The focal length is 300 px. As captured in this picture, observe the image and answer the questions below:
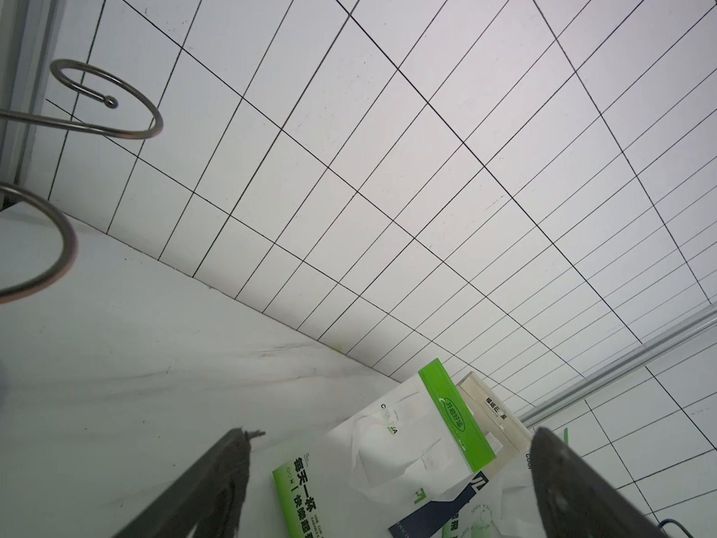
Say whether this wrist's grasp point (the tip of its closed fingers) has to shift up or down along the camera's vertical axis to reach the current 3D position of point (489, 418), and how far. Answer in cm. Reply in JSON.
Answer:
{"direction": "down", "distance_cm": 15.3}

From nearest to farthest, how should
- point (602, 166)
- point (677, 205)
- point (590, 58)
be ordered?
point (590, 58), point (602, 166), point (677, 205)

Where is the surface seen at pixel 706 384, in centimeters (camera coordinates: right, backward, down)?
(76.3, -59.9, 23.7)

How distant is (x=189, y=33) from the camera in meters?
0.37

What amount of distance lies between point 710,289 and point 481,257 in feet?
1.84

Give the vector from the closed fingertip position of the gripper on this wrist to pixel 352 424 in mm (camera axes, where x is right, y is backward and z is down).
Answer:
(-13, -297, 138)

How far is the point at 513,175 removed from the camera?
47.0cm

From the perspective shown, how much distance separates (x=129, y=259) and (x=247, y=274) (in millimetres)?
168

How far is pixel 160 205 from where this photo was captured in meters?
0.49

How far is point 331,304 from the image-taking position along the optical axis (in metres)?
0.61

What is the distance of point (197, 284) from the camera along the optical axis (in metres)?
0.55

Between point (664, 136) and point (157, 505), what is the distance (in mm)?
680

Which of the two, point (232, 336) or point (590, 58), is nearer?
point (590, 58)

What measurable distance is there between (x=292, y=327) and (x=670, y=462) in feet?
2.79

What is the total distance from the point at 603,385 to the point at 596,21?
30.86 inches

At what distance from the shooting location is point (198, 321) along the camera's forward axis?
0.51 metres

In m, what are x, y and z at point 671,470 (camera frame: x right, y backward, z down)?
(0.665, -0.586, 0.402)

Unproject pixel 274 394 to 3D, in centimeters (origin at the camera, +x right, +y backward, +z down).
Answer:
(-13.6, -50.9, 19.4)

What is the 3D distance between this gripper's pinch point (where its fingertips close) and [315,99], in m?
0.41

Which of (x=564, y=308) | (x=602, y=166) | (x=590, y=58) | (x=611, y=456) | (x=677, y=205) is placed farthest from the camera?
(x=611, y=456)

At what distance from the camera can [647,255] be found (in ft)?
1.83

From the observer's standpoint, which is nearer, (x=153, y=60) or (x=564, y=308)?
(x=153, y=60)

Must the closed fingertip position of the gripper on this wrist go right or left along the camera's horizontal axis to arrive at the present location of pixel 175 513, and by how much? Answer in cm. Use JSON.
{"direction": "left", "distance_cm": 4.7}

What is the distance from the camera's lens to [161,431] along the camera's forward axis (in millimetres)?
385

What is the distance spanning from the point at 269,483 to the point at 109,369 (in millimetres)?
244

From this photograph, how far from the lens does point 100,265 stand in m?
0.46
